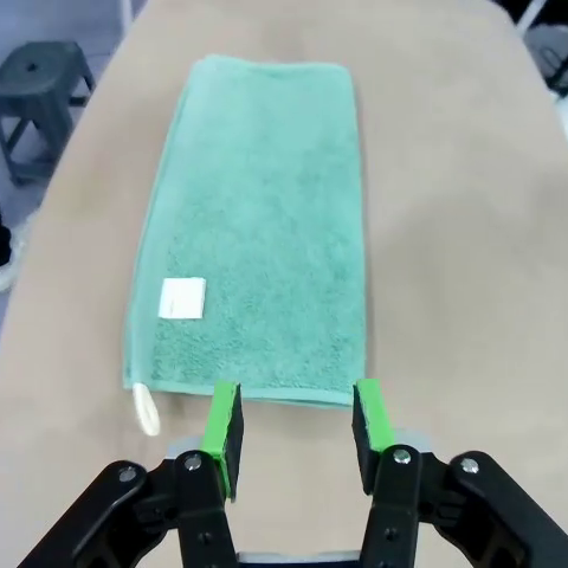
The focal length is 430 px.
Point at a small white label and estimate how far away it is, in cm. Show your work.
Location: (182, 299)
Edges: (160, 298), (204, 298)
Size in the image = 204 - 160 = 44 px
Real size: about 3.2 cm
Depth = focal length * real size / size in the image = 430 * 3.2 / 44 = 31.3 cm
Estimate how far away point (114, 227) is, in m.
0.323
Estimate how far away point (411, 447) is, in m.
0.107
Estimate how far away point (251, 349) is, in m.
0.290
